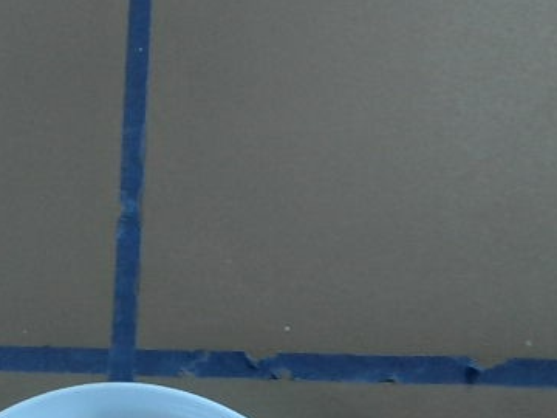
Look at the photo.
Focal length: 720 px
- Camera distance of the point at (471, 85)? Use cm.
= 28.5
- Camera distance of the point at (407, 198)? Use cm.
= 27.5
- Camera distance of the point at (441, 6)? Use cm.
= 29.5
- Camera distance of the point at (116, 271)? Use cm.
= 27.8
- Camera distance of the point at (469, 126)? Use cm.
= 28.0
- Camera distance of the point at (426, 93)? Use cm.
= 28.6
